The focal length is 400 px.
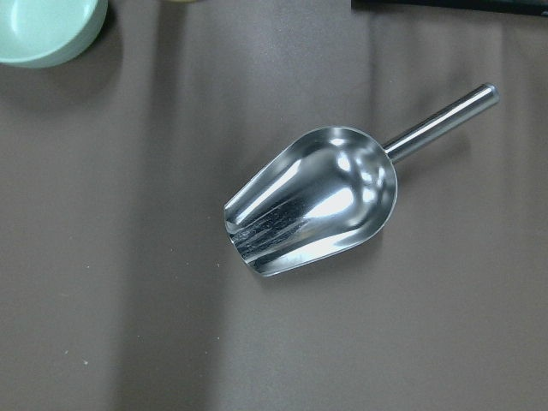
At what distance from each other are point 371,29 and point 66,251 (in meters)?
0.34

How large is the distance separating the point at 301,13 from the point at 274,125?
4.20 inches

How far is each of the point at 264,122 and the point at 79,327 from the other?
0.798 feet

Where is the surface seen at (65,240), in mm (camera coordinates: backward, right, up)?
(-351, -186, -32)

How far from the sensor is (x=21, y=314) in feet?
1.14

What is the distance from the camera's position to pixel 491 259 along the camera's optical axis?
345 mm

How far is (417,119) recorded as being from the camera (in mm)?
353

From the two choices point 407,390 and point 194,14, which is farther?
point 194,14

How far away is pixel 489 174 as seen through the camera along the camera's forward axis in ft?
1.15

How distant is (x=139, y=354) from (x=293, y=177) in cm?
20.4

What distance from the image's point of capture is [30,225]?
1.155ft

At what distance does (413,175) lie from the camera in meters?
0.35

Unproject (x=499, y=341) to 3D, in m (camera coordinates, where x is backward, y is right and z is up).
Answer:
(-0.340, 0.194, -0.118)

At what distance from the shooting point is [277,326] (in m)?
0.34

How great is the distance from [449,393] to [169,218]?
0.28m

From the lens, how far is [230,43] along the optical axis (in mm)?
360

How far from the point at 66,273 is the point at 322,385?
0.24 metres

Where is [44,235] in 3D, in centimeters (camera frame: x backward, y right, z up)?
(-35.1, -20.4, -2.7)

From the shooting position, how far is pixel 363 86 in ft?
1.17
